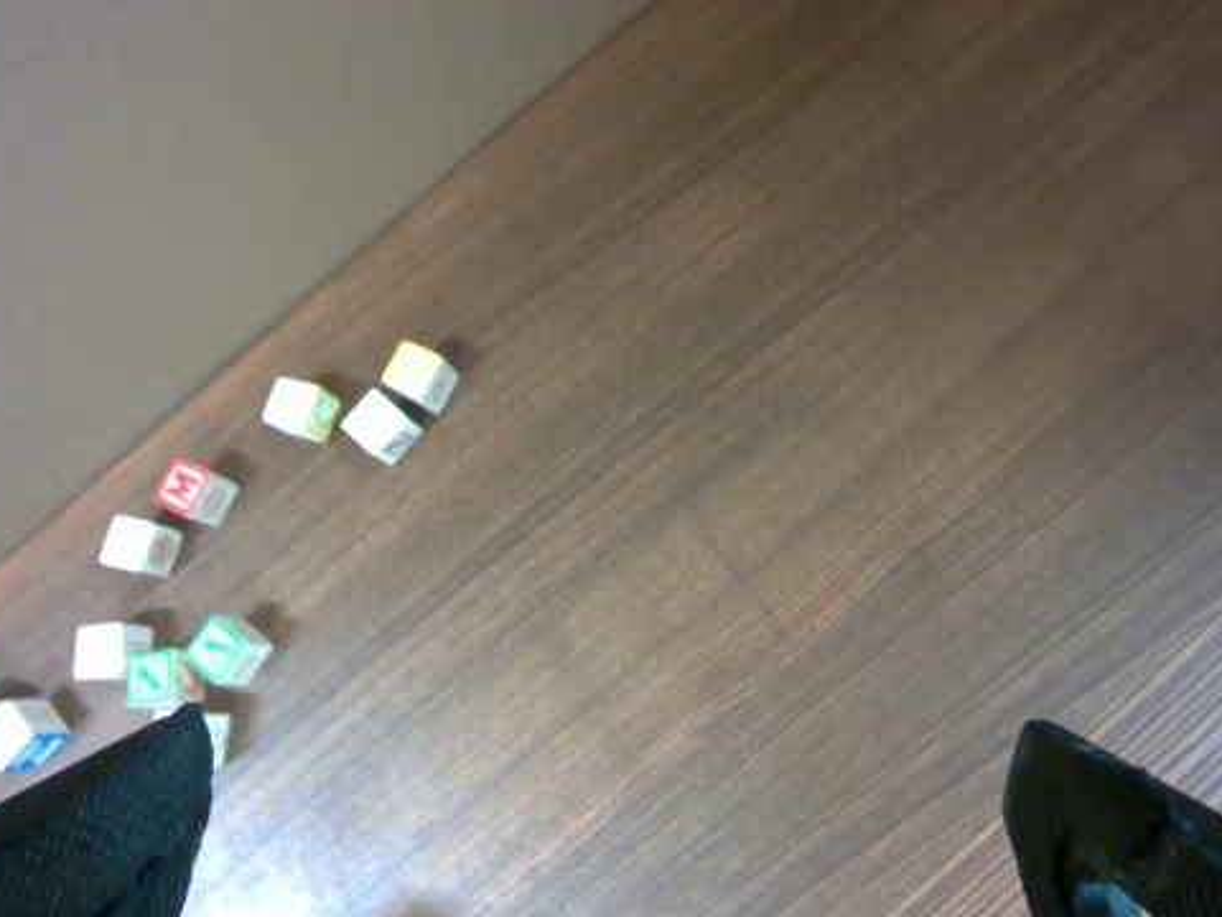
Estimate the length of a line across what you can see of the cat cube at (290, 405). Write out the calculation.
Actual size ≈ 4.3 cm
Edges: (267, 398), (333, 419)
Size in pixels = √((333 − 267)² + (419 − 398)²) = 69 px
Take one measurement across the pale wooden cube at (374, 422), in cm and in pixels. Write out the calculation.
Actual size ≈ 4.1 cm
Edges: (355, 405), (407, 450)
Size in pixels = √((407 − 355)² + (450 − 405)²) = 69 px
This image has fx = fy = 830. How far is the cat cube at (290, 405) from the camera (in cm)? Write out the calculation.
Distance = focal length × actual size / size in pixels = 830 × 4.3 / 69 = 51.7 cm
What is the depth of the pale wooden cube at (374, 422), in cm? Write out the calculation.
Distance = focal length × actual size / size in pixels = 830 × 4.1 / 69 = 49.3 cm
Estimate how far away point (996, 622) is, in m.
0.429
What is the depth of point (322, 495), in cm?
52.8
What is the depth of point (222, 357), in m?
0.560
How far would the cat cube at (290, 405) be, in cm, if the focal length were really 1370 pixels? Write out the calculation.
Distance = focal length × actual size / size in pixels = 1370 × 4.3 / 69 = 85.4 cm
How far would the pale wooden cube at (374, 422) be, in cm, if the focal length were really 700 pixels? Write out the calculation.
Distance = focal length × actual size / size in pixels = 700 × 4.1 / 69 = 41.6 cm
